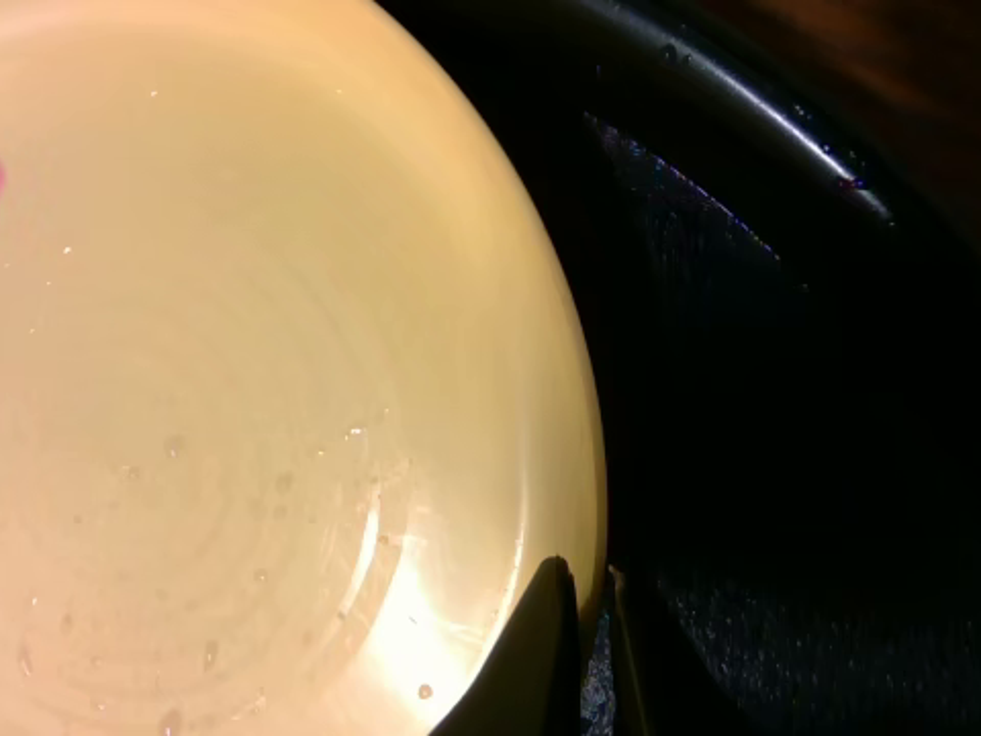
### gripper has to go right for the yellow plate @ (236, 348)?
No

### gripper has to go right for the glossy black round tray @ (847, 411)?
Yes

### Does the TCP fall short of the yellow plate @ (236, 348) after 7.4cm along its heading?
No

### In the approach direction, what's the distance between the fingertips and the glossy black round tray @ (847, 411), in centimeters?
The glossy black round tray @ (847, 411): 2.3cm.

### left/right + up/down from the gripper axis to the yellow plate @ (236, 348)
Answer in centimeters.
Move 6.0cm left and 2.5cm up.

